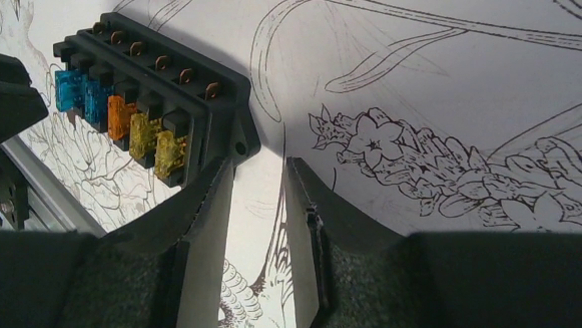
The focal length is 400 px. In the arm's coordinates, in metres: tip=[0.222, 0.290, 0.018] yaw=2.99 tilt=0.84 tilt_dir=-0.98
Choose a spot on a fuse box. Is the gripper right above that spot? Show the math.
Fuse box: at (168, 103)
Where the gripper would land: (272, 154)
Gap right in the image ≈ -0.028 m
Gap up in the image ≈ 0.023 m
Image right, in the arm's axes = (cos(yaw), sin(yaw)) = (cos(2.99), sin(2.99)) = (-0.989, 0.151)
Image up, in the arm's axes = (-sin(yaw), cos(yaw)) = (-0.151, -0.989)
Move = gap right · image right + gap up · image up = -0.028 · (-0.989, 0.151) + 0.023 · (-0.151, -0.989) = (0.024, -0.027) m
Target = tip + move = (0.222, 0.290) + (0.024, -0.027) = (0.246, 0.263) m
Distance to move = √(0.024² + (-0.027)²) = 0.036 m
Lined up (within 0.02 m)? 0.036 ≥ 0.02, so no
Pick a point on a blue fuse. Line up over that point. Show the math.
Blue fuse: at (68, 81)
Where the gripper would land: (272, 154)
Gap right in the image ≈ -0.082 m
Gap up in the image ≈ 0.027 m
Image right, in the arm's axes = (cos(yaw), sin(yaw)) = (cos(2.99), sin(2.99)) = (-0.989, 0.151)
Image up, in the arm's axes = (-sin(yaw), cos(yaw)) = (-0.151, -0.989)
Move = gap right · image right + gap up · image up = -0.082 · (-0.989, 0.151) + 0.027 · (-0.151, -0.989) = (0.077, -0.039) m
Target = tip + move = (0.222, 0.290) + (0.077, -0.039) = (0.299, 0.251) m
Distance to move = √(0.077² + (-0.039)²) = 0.086 m
Lined up already (within 0.02 m)? 0.086 ≥ 0.02, so no
